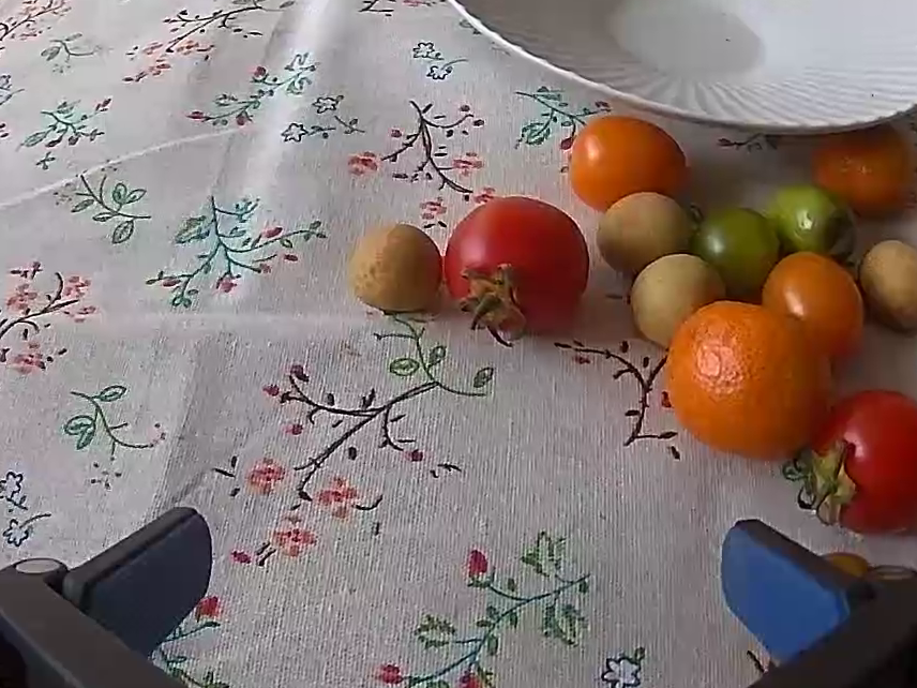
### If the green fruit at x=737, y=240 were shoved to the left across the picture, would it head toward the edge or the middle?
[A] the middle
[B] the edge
A

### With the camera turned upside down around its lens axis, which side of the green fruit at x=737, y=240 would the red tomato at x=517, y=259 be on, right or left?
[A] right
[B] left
A

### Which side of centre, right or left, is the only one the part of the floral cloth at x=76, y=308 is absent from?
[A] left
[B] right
B

